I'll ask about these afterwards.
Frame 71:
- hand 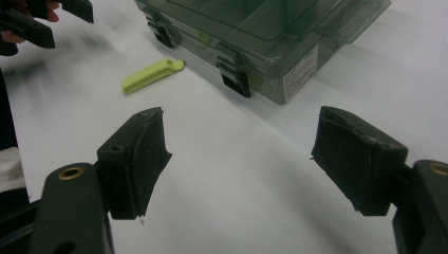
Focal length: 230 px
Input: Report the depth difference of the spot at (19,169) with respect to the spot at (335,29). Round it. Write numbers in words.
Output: eleven centimetres
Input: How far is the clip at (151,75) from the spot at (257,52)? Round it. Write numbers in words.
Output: twelve centimetres
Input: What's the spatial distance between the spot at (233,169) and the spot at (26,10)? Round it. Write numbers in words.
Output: thirty-two centimetres
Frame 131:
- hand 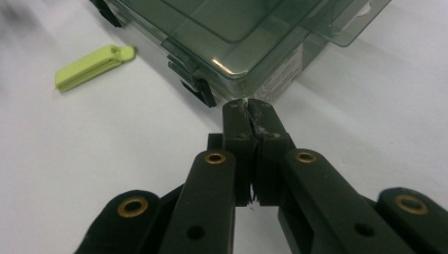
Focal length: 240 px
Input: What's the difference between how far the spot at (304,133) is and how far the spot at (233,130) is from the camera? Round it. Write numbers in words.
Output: four centimetres
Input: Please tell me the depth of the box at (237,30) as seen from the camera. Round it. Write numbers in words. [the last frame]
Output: eleven centimetres
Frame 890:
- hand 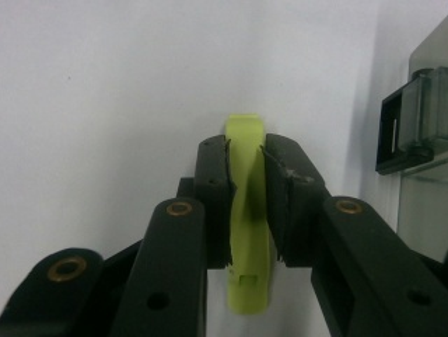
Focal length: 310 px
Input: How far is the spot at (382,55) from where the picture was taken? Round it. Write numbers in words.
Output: twelve centimetres
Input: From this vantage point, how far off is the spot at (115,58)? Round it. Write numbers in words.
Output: twelve centimetres
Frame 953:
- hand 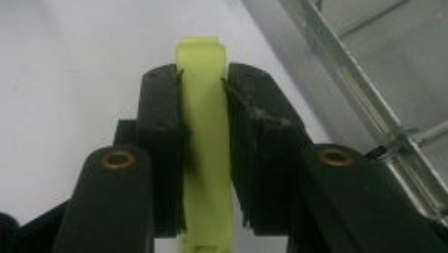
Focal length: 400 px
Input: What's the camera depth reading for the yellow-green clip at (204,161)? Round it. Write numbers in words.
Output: ten centimetres
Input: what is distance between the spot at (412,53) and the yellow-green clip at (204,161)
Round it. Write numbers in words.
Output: ten centimetres
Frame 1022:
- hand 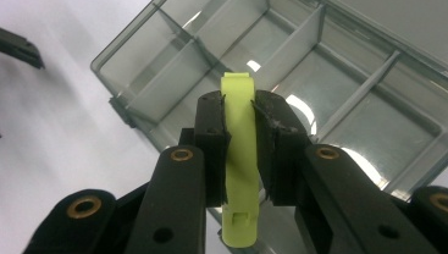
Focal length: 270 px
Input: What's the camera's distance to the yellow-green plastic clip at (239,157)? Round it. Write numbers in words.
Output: ten centimetres
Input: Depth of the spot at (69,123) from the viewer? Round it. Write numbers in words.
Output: twenty-three centimetres
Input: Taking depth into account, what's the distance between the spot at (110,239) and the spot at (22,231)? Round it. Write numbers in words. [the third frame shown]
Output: three centimetres
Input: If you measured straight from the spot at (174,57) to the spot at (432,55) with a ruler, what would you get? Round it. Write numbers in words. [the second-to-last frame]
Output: ten centimetres
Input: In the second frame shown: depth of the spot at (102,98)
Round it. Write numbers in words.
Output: eighteen centimetres
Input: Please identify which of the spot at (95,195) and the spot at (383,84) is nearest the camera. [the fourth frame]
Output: the spot at (95,195)
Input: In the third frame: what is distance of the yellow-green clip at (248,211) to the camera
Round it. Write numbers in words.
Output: nine centimetres
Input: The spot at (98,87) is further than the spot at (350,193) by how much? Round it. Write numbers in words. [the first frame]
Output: seventeen centimetres
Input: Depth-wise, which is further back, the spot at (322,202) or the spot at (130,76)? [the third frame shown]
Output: the spot at (130,76)
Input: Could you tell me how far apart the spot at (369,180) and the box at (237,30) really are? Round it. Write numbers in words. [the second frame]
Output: nine centimetres
